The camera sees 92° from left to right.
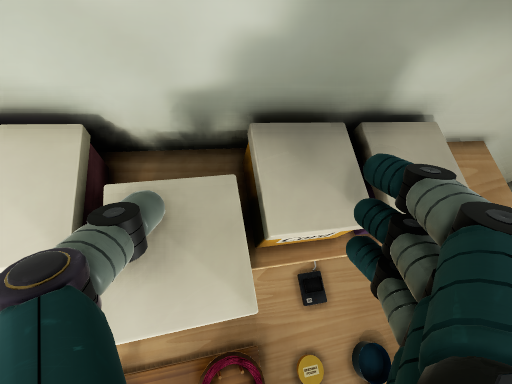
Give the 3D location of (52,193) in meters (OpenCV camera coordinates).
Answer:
(-0.182, 0.001, 0.223)

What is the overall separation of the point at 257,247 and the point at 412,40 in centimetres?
28.2

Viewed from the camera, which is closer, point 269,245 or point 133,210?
point 133,210

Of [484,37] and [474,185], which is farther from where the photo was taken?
[474,185]

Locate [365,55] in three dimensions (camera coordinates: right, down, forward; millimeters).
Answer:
(112, -140, 255)

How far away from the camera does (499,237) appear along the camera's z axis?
0.08 metres

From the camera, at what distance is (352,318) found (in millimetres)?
906

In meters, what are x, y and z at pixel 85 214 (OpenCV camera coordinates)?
(-0.172, 0.023, 0.251)

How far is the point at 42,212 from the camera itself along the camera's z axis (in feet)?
0.71

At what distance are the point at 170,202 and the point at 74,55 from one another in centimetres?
14.6

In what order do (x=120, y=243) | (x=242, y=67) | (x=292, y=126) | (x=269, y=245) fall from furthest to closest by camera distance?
(x=269, y=245)
(x=292, y=126)
(x=242, y=67)
(x=120, y=243)

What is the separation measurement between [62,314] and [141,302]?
0.12 metres

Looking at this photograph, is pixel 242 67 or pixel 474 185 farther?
pixel 474 185

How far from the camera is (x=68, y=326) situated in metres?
0.09

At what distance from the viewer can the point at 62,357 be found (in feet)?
0.26

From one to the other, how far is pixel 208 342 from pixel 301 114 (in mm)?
772

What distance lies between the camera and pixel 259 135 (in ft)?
0.95

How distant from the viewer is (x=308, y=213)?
26.4 centimetres

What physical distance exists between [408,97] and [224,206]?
285mm

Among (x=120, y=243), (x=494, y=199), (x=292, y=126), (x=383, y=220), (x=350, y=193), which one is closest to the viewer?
(x=120, y=243)

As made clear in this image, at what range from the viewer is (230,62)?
0.24 metres

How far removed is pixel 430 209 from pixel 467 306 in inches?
2.84

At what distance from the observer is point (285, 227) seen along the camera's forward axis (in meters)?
0.25
